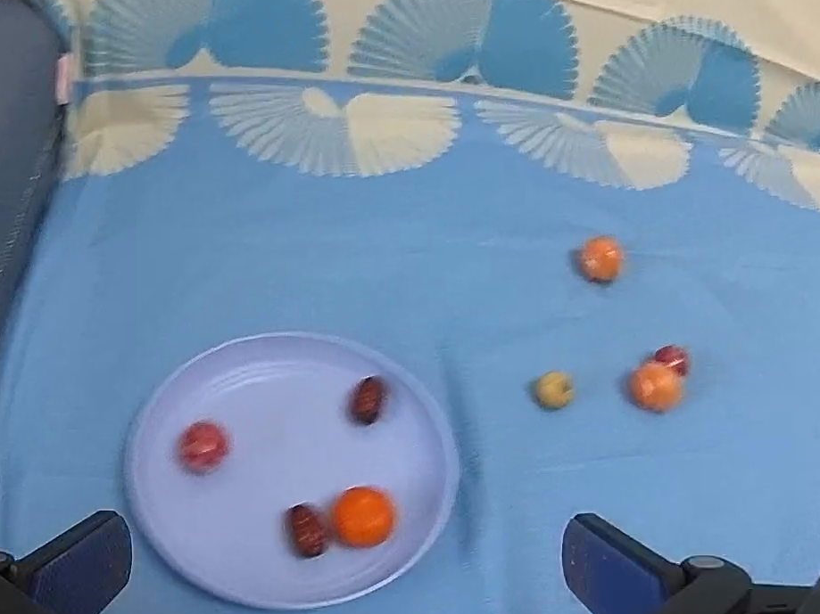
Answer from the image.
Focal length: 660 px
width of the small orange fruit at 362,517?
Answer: 1.4 inches
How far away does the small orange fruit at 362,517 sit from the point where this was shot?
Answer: 14.6 inches
